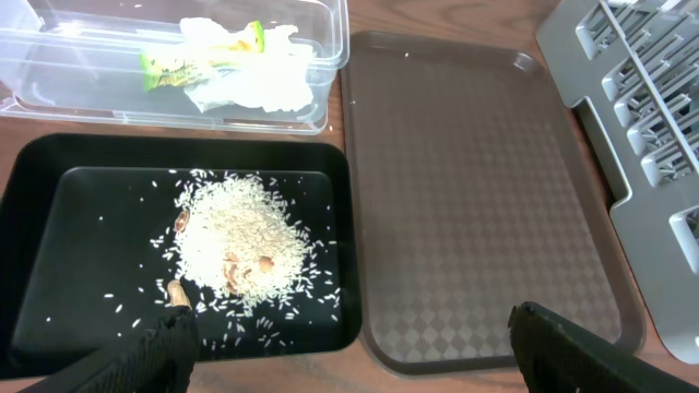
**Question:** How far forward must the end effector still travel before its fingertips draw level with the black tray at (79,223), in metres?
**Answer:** 0.19

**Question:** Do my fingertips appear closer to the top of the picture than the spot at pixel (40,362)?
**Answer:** yes

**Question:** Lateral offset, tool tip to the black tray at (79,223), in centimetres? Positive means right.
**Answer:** -24

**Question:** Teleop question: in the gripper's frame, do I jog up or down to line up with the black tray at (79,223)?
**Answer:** down

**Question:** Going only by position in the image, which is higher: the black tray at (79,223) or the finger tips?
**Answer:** the black tray at (79,223)

